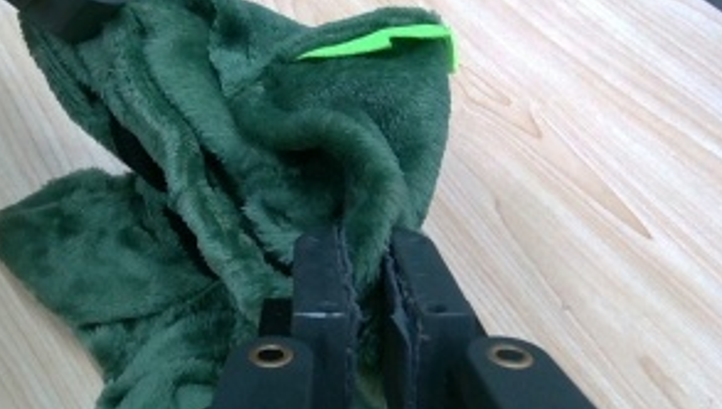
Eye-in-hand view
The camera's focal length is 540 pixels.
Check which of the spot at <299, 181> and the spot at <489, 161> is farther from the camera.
The spot at <489, 161>
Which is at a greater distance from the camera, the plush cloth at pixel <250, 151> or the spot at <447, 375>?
The plush cloth at pixel <250, 151>
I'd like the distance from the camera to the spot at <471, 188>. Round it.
10 inches
